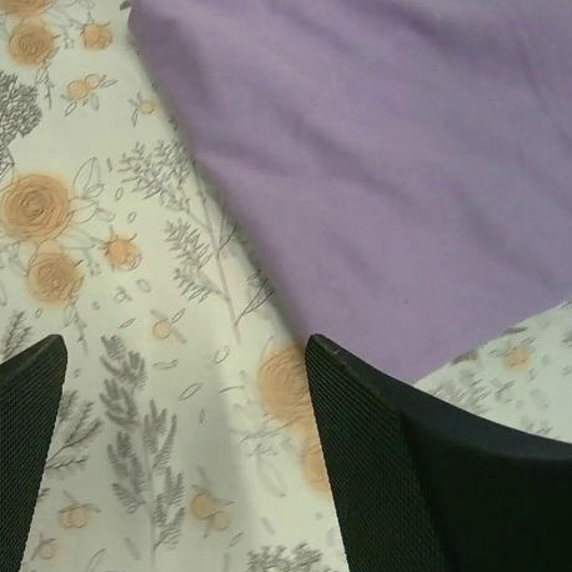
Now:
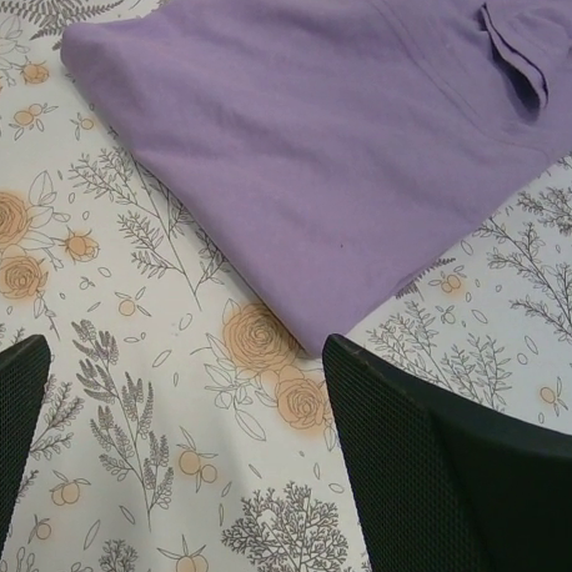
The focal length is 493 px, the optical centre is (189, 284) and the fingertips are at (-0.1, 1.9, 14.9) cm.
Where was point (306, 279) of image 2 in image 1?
[359, 332]
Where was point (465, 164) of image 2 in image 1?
[565, 224]
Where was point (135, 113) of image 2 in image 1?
[202, 107]
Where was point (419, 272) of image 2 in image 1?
[483, 340]
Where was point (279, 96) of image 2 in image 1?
[368, 110]
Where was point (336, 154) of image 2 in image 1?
[421, 192]
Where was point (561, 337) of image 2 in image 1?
out of view
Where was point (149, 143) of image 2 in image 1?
[212, 145]
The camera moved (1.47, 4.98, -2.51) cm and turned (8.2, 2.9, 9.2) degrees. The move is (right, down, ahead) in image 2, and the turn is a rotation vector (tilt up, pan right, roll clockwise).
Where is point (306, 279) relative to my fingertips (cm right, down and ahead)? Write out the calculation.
Match in image 1: (359, 332)
Lens distortion: small
With the camera's turn undone = (359, 332) rotated by (-8.2, -2.9, -9.2) degrees = (346, 377)
Parallax in y = 377 - 279 = 98 px
Pixels from centre = 377 - 284 = 93 px
Depth = (focal length * move down - pixels from centre * move ahead) / parallax = (493 * 4.98 - 93 * (-2.51)) / 98 = (2455.14 - (-233.43)) / 98 = 2688.57 / 98 = 27.4 cm
Right of the camera = (x - centre x) * depth / focal length = (306 - 189) * 27.4 / 493 = 6.5 cm
Down from the camera = (y - centre y) * depth / focal length = (279 - 284) * 27.4 / 493 = -0.3 cm
From the fingertips = (right, down, depth) - fingertips = (6.5, -0.3, 27.4) - (-0.1, 1.9, 14.9) = (6.6, -2.2, 12.5) cm
If I closed now, would that point be between the fingertips? no
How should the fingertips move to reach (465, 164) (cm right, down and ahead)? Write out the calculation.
Match in image 1: (565, 224)
Lens distortion: small
With the camera's turn undone = (565, 224) rotated by (-8.2, -2.9, -9.2) degrees = (514, 241)
Parallax in y = 241 - 164 = 77 px
Pixels from centre = 241 - 284 = -43 px
Depth = (focal length * move down - pixels from centre * move ahead) / parallax = (493 * 4.98 - (-43) * (-2.51)) / 77 = (2455.14 - 107.93) / 77 = 2347.21 / 77 = 30.5 cm
Right of the camera ~ 17.3 cm
Down from the camera ~ -7.5 cm
From the fingertips = (right, down, depth) - fingertips = (17.3, -7.5, 30.5) - (-0.1, 1.9, 14.9) = (17.4, -9.4, 15.6) cm
If I closed now, would that point be between the fingertips? no
